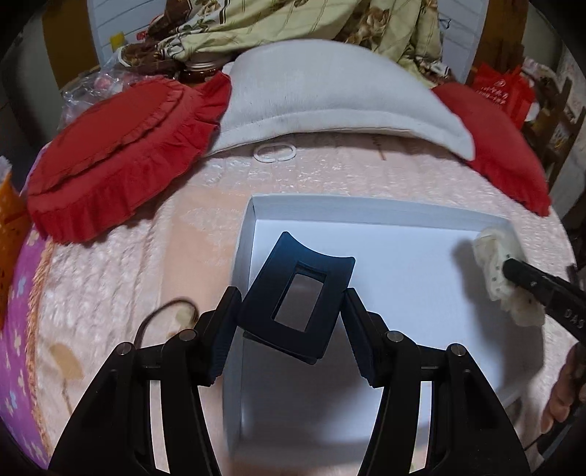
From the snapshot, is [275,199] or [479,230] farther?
[479,230]

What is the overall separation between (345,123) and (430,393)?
294mm

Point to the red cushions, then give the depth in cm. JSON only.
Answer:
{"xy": [114, 157], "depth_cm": 17.0}

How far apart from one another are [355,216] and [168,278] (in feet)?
0.59

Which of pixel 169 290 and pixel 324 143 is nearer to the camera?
pixel 169 290

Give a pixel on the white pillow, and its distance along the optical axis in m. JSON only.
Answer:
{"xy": [330, 95], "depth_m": 0.225}

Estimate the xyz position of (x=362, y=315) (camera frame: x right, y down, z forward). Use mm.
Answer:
(31, 33, 90)

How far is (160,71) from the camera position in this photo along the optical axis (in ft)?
1.45

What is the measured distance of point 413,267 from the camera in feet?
0.63

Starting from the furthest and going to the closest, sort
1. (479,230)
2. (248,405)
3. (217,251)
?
(479,230) > (217,251) > (248,405)

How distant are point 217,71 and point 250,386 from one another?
716 millimetres

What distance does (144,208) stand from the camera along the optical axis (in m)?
0.21

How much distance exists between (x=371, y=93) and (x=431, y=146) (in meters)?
0.15

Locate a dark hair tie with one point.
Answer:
(165, 311)

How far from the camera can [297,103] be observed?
227 mm

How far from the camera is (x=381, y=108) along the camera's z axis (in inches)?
9.03

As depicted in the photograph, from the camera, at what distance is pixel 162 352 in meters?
0.07

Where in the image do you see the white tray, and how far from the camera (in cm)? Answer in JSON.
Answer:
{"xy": [385, 211], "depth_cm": 20.2}

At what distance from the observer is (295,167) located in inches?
10.11

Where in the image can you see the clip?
(297,311)

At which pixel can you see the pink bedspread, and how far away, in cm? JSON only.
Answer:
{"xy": [110, 278], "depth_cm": 17.8}

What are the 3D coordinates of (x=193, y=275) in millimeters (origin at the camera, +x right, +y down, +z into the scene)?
(-84, 31, 181)

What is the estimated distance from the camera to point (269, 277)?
0.12 meters
